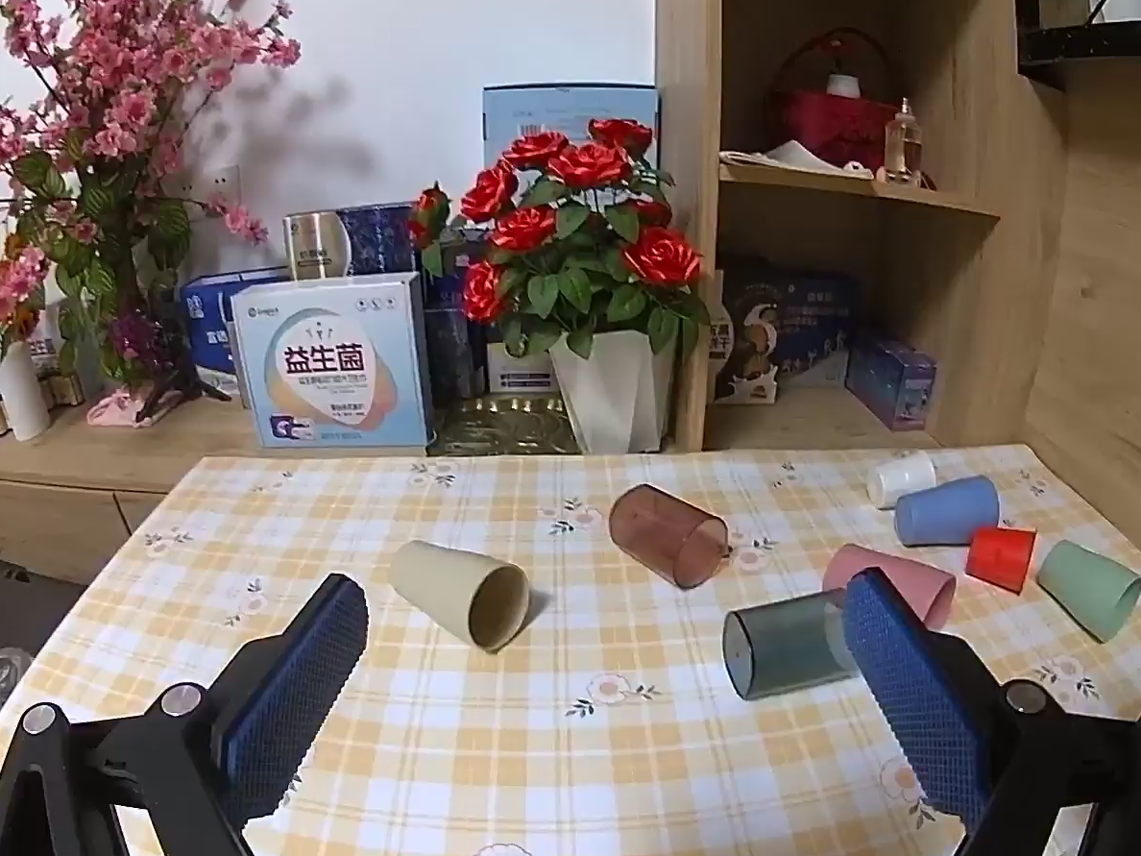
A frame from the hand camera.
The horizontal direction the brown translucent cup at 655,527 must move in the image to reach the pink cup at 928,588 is right.
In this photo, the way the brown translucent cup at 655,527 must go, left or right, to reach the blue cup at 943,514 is right.
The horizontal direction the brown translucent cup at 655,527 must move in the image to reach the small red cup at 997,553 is right.
